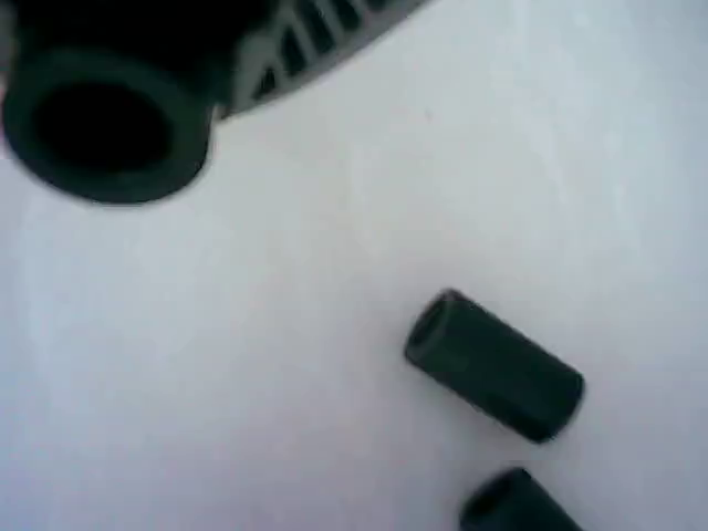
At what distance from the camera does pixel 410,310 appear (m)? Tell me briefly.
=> Pixel 410,310 is at a depth of 0.232 m.
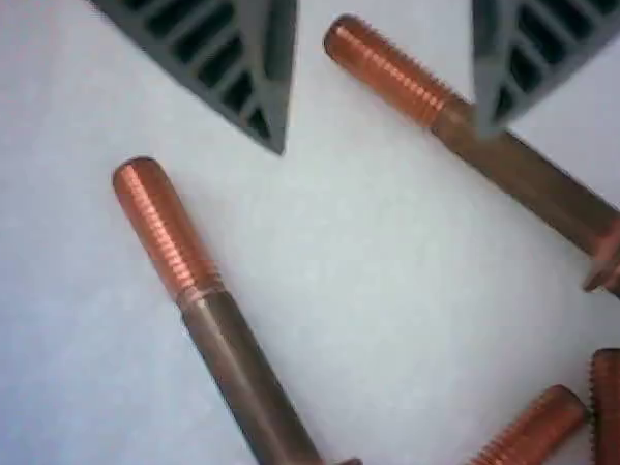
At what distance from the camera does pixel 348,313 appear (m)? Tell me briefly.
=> Pixel 348,313 is at a depth of 0.203 m.
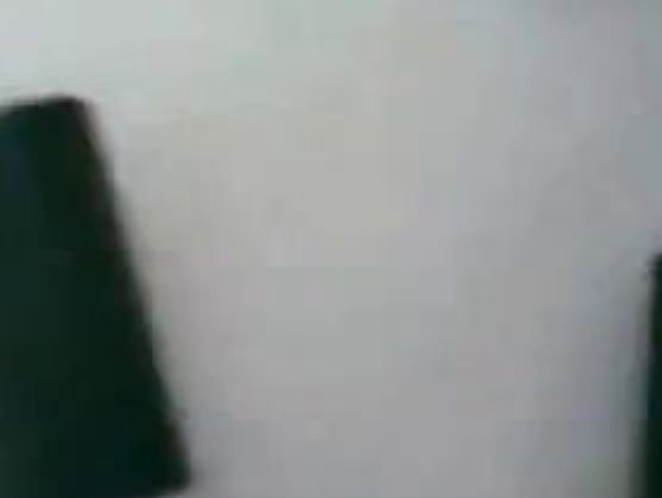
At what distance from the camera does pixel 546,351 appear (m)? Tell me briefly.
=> Pixel 546,351 is at a depth of 0.237 m.
